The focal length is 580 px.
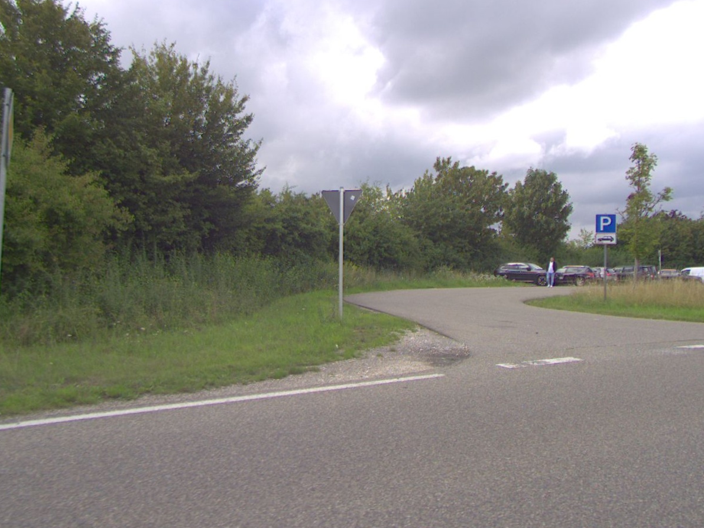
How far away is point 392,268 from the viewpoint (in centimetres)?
3637

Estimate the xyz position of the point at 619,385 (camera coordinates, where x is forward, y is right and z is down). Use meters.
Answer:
(6.79, 2.89, 1.27)

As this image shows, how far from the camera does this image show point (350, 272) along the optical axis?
30.7 metres

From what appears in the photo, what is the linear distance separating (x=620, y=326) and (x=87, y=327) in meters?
10.0

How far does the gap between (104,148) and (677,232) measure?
70.3 m

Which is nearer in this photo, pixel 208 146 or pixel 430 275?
pixel 208 146

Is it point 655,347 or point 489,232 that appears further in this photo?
point 489,232

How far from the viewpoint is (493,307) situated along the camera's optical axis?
16746 millimetres

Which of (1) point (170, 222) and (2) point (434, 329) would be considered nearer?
(2) point (434, 329)

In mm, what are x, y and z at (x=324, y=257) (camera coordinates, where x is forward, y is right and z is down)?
(27748, -1374, -300)

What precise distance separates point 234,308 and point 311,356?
6433 millimetres

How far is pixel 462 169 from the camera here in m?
49.9

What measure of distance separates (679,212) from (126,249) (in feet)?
280

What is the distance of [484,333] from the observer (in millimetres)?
10458

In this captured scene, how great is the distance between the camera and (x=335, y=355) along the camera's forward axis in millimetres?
8168

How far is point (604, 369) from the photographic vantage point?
763 cm

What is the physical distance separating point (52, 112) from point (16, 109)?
1.02 meters

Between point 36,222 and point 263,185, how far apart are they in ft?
58.8

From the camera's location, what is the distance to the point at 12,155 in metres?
10.7

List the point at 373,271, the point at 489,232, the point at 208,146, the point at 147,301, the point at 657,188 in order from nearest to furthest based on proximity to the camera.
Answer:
the point at 147,301, the point at 208,146, the point at 657,188, the point at 373,271, the point at 489,232

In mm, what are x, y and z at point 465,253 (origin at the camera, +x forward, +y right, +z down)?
(51542, 9551, -881)

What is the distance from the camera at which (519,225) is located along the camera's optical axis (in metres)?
61.9

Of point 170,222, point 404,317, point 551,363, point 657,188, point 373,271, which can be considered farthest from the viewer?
point 373,271
